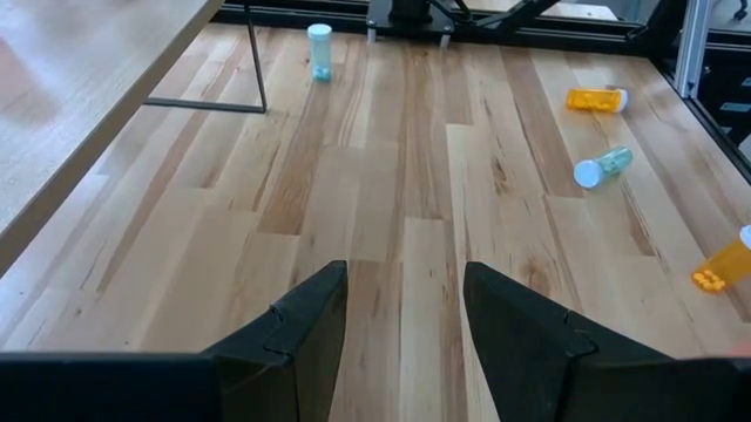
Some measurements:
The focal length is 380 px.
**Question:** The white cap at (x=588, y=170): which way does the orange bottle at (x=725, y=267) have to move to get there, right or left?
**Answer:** left

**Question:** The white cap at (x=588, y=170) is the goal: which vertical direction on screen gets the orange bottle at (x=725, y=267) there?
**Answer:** up

